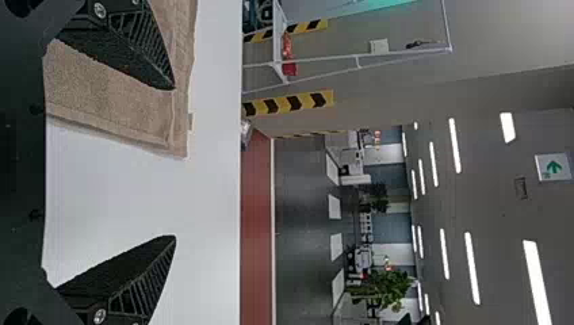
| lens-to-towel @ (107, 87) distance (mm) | 290 |
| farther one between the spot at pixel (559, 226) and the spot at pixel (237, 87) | spot at pixel (559, 226) |
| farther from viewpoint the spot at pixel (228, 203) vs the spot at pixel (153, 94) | spot at pixel (228, 203) |
